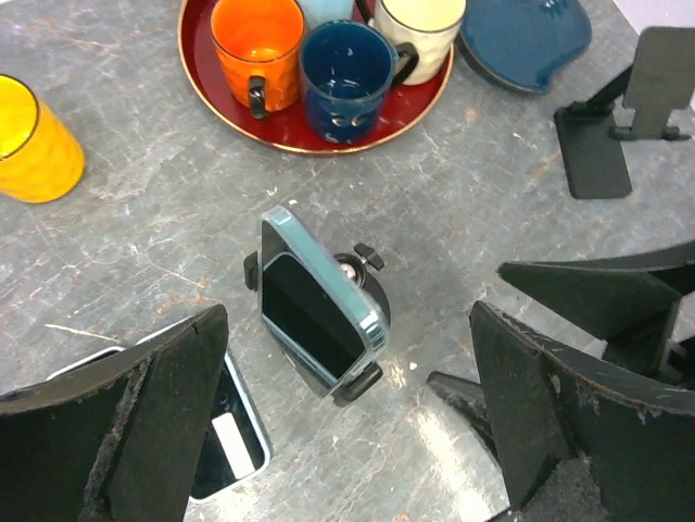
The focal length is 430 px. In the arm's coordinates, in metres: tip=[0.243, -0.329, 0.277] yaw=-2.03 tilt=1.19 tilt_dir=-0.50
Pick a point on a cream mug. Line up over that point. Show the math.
Cream mug: at (428, 24)
Going straight down, the gripper lands at: (346, 319)
Offset right in the image ≈ 0.090 m
Offset up in the image ≈ 0.311 m
Image right, in the arm's axes = (cos(yaw), sin(yaw)) = (cos(-2.03), sin(-2.03)) = (-0.443, -0.896)
Image up, in the arm's axes = (-sin(yaw), cos(yaw)) = (0.896, -0.443)
Move = offset right × image right + offset up × image up = 0.090 × (-0.443, -0.896) + 0.311 × (0.896, -0.443) = (0.239, -0.218) m
New position = tip + move = (0.243, -0.329) + (0.239, -0.218) = (0.482, -0.547) m
Distance to move = √(0.239² + (-0.218)²) = 0.323 m
Lined up to begin with (within 0.02 m)? 0.323 ≥ 0.02, so no
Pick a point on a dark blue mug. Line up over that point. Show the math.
Dark blue mug: at (349, 60)
Going straight down, the gripper lands at: (346, 319)
Offset right in the image ≈ 0.018 m
Offset up in the image ≈ 0.299 m
Image right, in the arm's axes = (cos(yaw), sin(yaw)) = (cos(-2.03), sin(-2.03)) = (-0.443, -0.896)
Image up, in the arm's axes = (-sin(yaw), cos(yaw)) = (0.896, -0.443)
Move = offset right × image right + offset up × image up = 0.018 × (-0.443, -0.896) + 0.299 × (0.896, -0.443) = (0.260, -0.149) m
New position = tip + move = (0.243, -0.329) + (0.260, -0.149) = (0.503, -0.478) m
Distance to move = √(0.260² + (-0.149)²) = 0.300 m
Lined up to begin with (within 0.02 m)? 0.300 ≥ 0.02, so no
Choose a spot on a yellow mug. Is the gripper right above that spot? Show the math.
Yellow mug: at (41, 157)
Going straight down, the gripper lands at: (346, 319)
Offset right in the image ≈ -0.247 m
Offset up in the image ≈ 0.168 m
Image right, in the arm's axes = (cos(yaw), sin(yaw)) = (cos(-2.03), sin(-2.03)) = (-0.443, -0.896)
Image up, in the arm's axes = (-sin(yaw), cos(yaw)) = (0.896, -0.443)
Move = offset right × image right + offset up × image up = -0.247 × (-0.443, -0.896) + 0.168 × (0.896, -0.443) = (0.260, 0.147) m
New position = tip + move = (0.243, -0.329) + (0.260, 0.147) = (0.503, -0.182) m
Distance to move = √(0.260² + 0.147²) = 0.299 m
Lined up (within 0.02 m)? 0.299 ≥ 0.02, so no
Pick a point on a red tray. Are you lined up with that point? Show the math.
Red tray: at (286, 131)
Going straight down, the gripper lands at: (346, 319)
Offset right in the image ≈ -0.044 m
Offset up in the image ≈ 0.243 m
Image right, in the arm's axes = (cos(yaw), sin(yaw)) = (cos(-2.03), sin(-2.03)) = (-0.443, -0.896)
Image up, in the arm's axes = (-sin(yaw), cos(yaw)) = (0.896, -0.443)
Move = offset right × image right + offset up × image up = -0.044 × (-0.443, -0.896) + 0.243 × (0.896, -0.443) = (0.237, -0.068) m
New position = tip + move = (0.243, -0.329) + (0.237, -0.068) = (0.480, -0.397) m
Distance to move = √(0.237² + (-0.068)²) = 0.247 m
Lined up (within 0.02 m)? 0.247 ≥ 0.02, so no
